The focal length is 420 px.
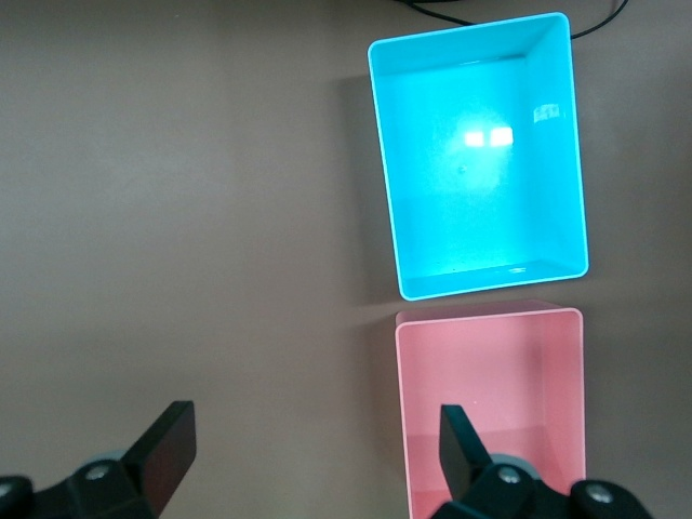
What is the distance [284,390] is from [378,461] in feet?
0.618

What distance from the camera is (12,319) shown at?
64.9cm

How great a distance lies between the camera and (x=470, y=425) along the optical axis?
0.421 feet

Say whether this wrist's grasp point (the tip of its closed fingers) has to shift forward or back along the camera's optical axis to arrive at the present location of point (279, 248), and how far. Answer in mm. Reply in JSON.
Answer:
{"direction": "forward", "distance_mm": 466}

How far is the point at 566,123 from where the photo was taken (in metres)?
0.520

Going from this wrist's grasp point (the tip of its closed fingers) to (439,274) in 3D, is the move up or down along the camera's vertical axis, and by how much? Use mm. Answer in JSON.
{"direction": "up", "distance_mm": 40}

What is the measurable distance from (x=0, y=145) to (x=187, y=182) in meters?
0.286

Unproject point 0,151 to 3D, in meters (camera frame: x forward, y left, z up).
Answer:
(0.621, 0.521, 0.164)

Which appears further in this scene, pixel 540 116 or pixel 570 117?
pixel 540 116

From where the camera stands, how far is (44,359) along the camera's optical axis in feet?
2.151

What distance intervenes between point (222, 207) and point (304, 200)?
124 mm

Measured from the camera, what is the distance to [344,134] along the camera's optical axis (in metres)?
0.609

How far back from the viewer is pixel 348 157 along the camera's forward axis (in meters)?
0.613

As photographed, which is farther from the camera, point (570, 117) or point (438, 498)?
point (438, 498)

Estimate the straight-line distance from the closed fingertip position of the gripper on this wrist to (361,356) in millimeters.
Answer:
490

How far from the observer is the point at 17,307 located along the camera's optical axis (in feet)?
2.122

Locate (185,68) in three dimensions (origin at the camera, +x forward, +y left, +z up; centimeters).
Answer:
(60.3, 23.7, 28.0)

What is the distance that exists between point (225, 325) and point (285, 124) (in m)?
0.317

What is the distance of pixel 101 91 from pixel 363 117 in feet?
1.272

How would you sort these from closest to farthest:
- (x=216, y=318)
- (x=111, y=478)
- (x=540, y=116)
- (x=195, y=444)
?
1. (x=111, y=478)
2. (x=195, y=444)
3. (x=540, y=116)
4. (x=216, y=318)

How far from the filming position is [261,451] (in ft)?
2.185

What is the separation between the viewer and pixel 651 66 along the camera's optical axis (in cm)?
58.9

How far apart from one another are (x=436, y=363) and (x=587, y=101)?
1.456 ft

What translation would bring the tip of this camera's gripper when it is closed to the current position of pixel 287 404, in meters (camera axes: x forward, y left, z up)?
(0.493, 0.086, -0.166)

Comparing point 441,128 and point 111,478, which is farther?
point 441,128

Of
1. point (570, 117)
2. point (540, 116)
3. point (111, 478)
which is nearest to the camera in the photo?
point (111, 478)

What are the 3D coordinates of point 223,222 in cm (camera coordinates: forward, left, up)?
(62.7, 18.8, 5.9)
